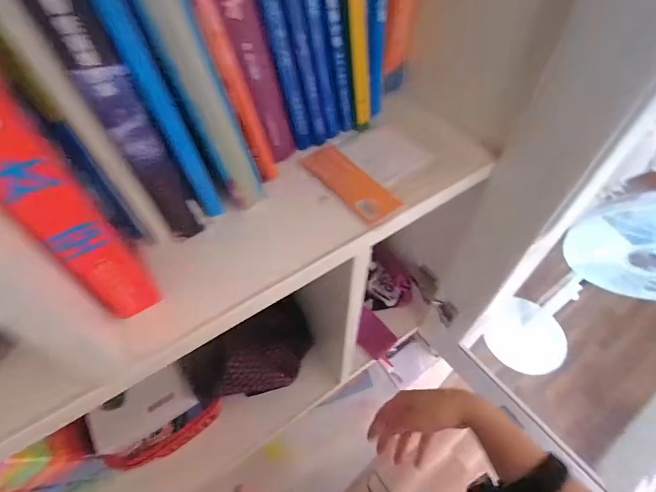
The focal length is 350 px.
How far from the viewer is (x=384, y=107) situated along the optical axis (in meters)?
0.40

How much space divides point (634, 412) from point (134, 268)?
219.0 centimetres

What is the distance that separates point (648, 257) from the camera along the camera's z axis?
108.0cm

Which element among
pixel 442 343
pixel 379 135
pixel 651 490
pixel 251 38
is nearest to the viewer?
pixel 251 38

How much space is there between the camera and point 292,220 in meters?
0.34

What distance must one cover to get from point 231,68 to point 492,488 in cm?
47.5

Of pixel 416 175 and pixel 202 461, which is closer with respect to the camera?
pixel 416 175

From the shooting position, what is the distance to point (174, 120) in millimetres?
226

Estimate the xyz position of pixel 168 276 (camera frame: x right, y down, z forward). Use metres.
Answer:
(-0.130, 0.024, 0.284)

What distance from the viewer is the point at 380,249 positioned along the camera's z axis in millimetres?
611

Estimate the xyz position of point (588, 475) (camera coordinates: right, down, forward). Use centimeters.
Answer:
(34.1, 30.0, 45.7)

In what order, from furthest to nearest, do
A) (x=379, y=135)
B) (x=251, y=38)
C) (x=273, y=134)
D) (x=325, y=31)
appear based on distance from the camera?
(x=379, y=135) > (x=273, y=134) > (x=325, y=31) > (x=251, y=38)

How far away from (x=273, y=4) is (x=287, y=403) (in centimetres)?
64.5

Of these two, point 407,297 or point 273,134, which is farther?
point 407,297

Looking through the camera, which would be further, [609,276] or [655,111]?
[655,111]

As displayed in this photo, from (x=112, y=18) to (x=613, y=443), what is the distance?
2288 mm

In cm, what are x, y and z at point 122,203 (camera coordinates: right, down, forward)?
(-14.3, -3.0, 24.2)

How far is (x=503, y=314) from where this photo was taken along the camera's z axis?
173.5cm

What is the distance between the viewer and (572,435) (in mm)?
1700

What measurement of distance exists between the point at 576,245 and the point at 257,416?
1.26 meters

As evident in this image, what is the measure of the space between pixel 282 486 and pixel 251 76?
668 mm

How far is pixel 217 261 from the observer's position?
1.030ft

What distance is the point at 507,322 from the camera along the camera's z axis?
1763 mm
